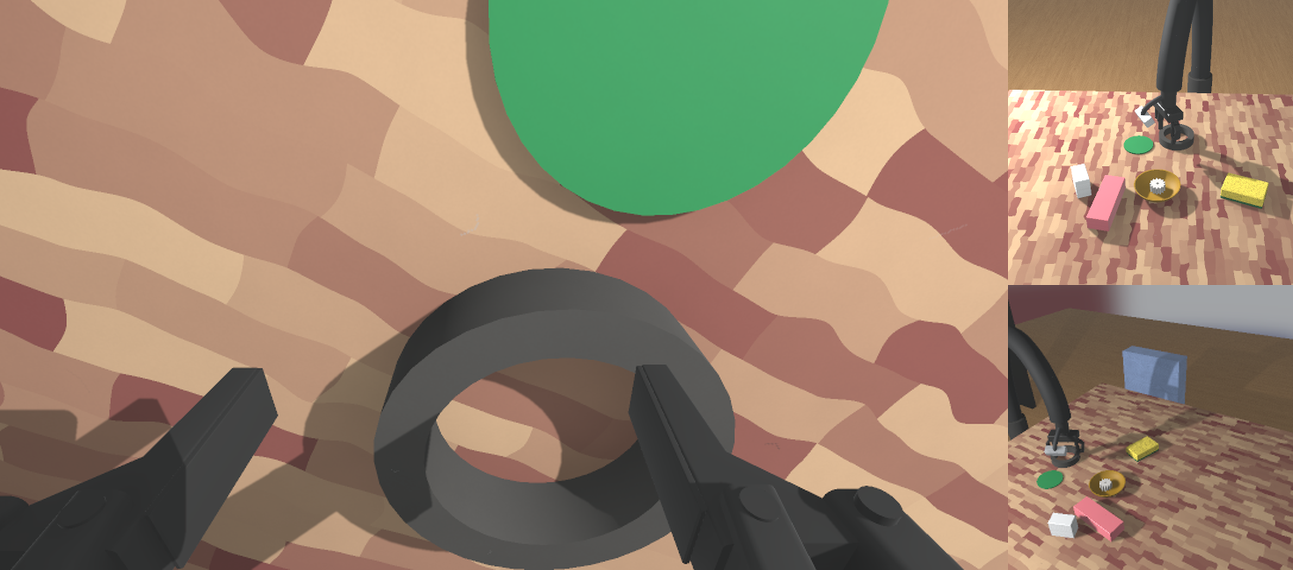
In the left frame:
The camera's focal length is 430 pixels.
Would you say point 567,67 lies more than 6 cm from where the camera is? yes
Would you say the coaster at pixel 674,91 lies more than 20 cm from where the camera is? no
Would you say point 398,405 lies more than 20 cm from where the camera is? no
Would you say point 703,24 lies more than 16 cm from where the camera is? no
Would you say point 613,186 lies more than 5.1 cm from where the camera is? yes
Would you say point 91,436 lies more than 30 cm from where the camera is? no
